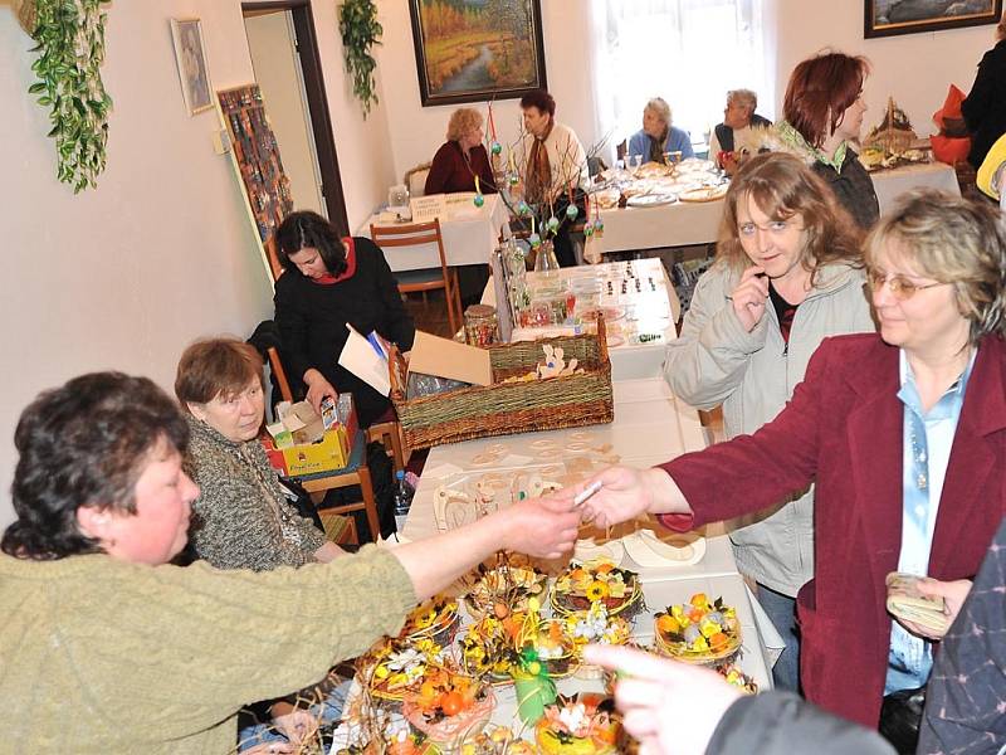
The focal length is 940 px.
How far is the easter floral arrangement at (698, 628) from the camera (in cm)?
185.7
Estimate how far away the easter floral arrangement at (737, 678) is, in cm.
170.0
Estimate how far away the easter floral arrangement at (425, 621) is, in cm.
200.2
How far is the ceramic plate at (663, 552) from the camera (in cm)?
227.7
